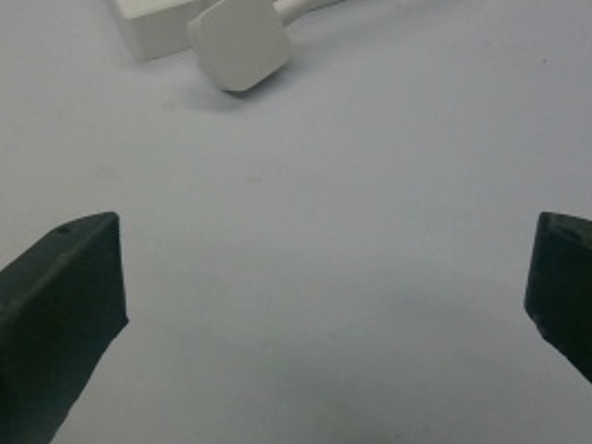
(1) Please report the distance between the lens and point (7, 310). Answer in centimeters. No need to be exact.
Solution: 6 cm
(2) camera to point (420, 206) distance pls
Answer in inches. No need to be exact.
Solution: 7 in
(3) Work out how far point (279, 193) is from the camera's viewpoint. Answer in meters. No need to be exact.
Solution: 0.18 m
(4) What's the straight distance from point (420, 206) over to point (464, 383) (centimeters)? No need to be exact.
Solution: 6 cm
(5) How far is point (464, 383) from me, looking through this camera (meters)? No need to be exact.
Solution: 0.14 m
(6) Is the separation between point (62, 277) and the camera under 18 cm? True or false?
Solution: true
